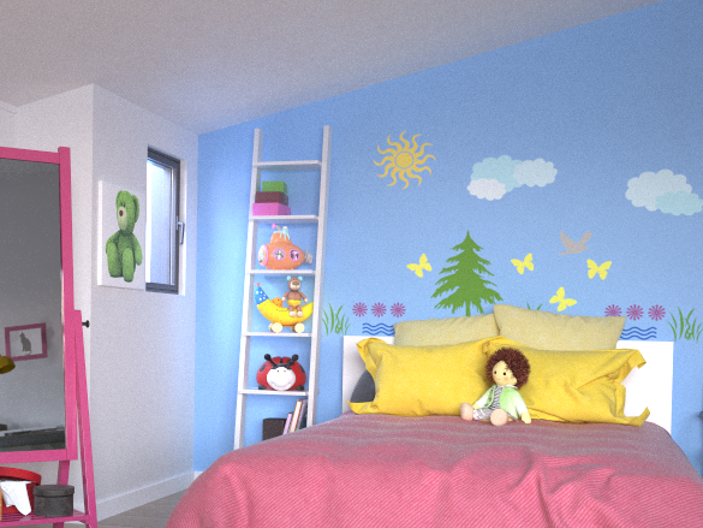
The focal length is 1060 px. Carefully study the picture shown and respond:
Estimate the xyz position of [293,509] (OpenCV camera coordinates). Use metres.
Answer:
(-0.17, 0.74, 3.16)

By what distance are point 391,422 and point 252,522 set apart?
1275 millimetres

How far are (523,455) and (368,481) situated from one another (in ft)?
1.60

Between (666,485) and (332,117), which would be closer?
(666,485)

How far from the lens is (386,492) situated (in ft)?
10.3

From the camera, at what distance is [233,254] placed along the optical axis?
555 cm

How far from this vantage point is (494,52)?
5.31m

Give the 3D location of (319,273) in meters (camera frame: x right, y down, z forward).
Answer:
(-0.16, 0.05, 5.23)

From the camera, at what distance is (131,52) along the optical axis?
13.8 ft

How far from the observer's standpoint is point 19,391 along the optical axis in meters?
3.65

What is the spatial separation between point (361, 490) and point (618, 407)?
5.66ft

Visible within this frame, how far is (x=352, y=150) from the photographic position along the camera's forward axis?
5.44 metres

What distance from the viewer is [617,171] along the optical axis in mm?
5148

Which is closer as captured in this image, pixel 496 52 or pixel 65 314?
pixel 65 314

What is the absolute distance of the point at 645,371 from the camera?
16.3 ft

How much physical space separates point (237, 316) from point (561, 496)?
2804 mm

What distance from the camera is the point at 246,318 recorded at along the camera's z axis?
5.26 meters

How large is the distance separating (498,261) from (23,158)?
241 cm

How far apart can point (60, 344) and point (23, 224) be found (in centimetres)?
45

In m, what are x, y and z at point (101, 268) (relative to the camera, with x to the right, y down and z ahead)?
(-1.06, 0.02, 4.46)

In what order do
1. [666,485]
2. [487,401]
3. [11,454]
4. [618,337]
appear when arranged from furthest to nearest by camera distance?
[618,337] > [487,401] > [11,454] > [666,485]

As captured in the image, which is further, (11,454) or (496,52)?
(496,52)

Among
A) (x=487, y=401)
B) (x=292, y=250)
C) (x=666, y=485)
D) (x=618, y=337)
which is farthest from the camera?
(x=292, y=250)
